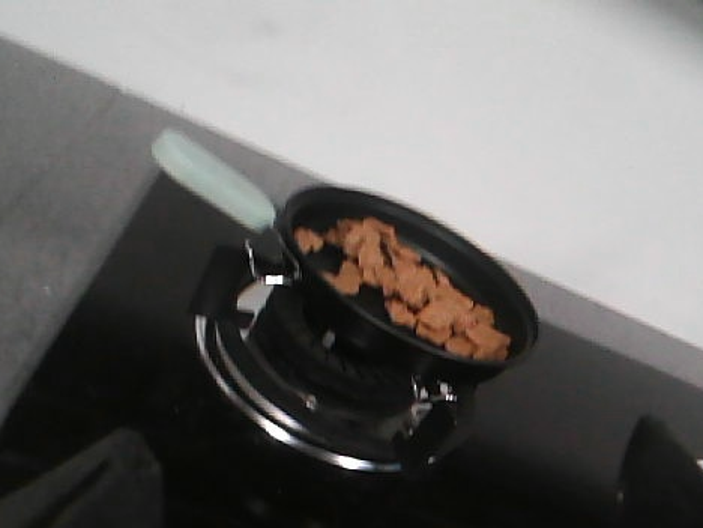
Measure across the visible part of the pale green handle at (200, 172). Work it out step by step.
Physical size ≈ 6.2 cm
Opposite edges: (154, 141), (273, 220)
Apparent size = √((273 - 154)² + (220 - 141)²) = 143 px
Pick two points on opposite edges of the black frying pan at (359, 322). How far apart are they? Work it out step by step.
Physical size ≈ 21.8 cm
Opposite edges: (161, 167), (528, 351)
Apparent size = √((528 - 161)² + (351 - 167)²) = 411 px
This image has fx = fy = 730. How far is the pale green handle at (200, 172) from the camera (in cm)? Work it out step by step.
Distance = focal length · physical size / apparent size = 730 · 6.2 / 143 = 31.7 cm
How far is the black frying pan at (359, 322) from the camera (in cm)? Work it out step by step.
Distance = focal length · physical size / apparent size = 730 · 21.8 / 411 = 38.7 cm
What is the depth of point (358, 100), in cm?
63.4
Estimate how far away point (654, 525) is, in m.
0.094
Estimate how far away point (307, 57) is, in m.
0.612
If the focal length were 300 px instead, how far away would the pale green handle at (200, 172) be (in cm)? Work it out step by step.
Distance = focal length · physical size / apparent size = 300 · 6.2 / 143 = 13.0 cm
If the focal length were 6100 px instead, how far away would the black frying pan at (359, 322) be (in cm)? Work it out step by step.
Distance = focal length · physical size / apparent size = 6100 · 21.8 / 411 = 323.6 cm
